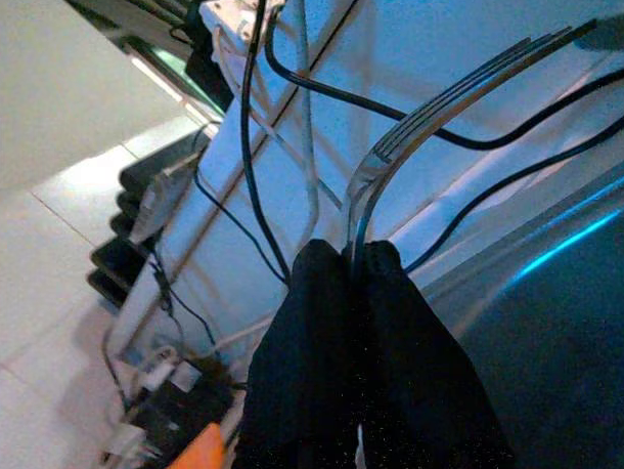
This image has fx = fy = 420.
Which sits further from the lens, the point at (623, 195) or the point at (514, 279)? -> point at (514, 279)
Point to the fork. -> (451, 100)
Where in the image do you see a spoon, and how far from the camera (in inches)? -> not in view
How far do you reckon the point at (328, 426) is from the point at (168, 193), in inches? -> 16.1
